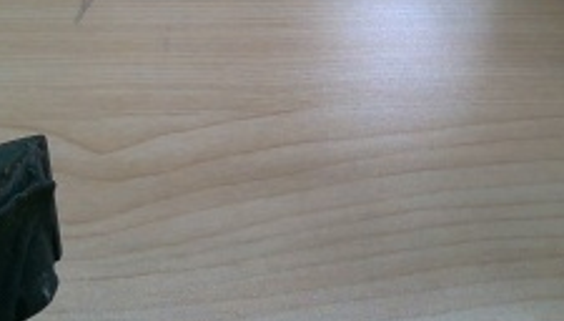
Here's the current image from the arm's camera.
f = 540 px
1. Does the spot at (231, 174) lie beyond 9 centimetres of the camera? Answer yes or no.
Yes
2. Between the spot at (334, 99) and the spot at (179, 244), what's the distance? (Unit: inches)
2.7 inches
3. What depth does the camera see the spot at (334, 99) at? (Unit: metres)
0.172 metres
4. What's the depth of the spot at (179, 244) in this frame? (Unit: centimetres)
13.5 centimetres
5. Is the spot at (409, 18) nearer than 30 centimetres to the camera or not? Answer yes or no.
Yes
